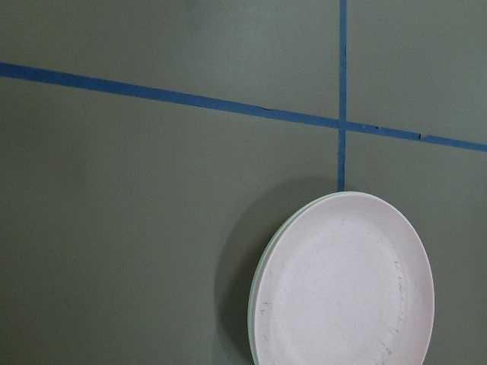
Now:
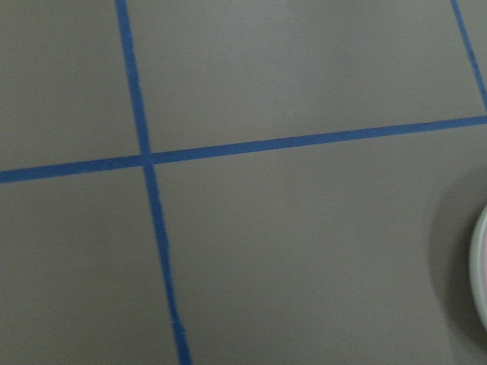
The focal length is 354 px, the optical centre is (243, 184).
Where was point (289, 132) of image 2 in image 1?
[78, 68]
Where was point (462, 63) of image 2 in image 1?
[329, 56]
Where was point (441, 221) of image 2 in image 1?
[245, 220]
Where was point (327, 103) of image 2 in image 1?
[143, 48]
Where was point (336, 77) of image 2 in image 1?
[166, 22]
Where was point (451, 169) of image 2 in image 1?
[276, 167]
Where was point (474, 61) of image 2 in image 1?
[343, 59]
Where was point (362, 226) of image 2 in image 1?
[143, 204]
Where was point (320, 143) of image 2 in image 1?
[118, 93]
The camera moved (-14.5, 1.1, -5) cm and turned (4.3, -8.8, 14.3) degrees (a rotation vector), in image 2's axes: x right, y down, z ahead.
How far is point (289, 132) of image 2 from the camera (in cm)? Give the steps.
Same point in image 1: (78, 68)
Lens distortion: small
With the camera's turn undone = (78, 68) rotated by (-4.3, 8.8, -14.3) degrees = (124, 137)
Shift in x = 124 - 289 = -165 px
Pixels from centre = 124 - 243 = -119 px
Depth = (focal length * move right - pixels from centre * move ahead) / shift = (354 * (-14.5) - (-119) * (-5)) / (-165) = (-5133 - 595) / (-165) = -5728 / (-165) = 34.7 cm
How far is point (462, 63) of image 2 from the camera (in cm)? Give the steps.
Same point in image 1: (329, 56)
Lens distortion: small
With the camera's turn undone = (329, 56) rotated by (-4.3, 8.8, -14.3) degrees = (353, 56)
Shift in x = 353 - 462 = -109 px
Pixels from centre = 353 - 243 = 110 px
Depth = (focal length * move right - pixels from centre * move ahead) / shift = (354 * (-14.5) - 110 * (-5)) / (-109) = (-5133 - (-550)) / (-109) = -4583 / (-109) = 42.0 cm
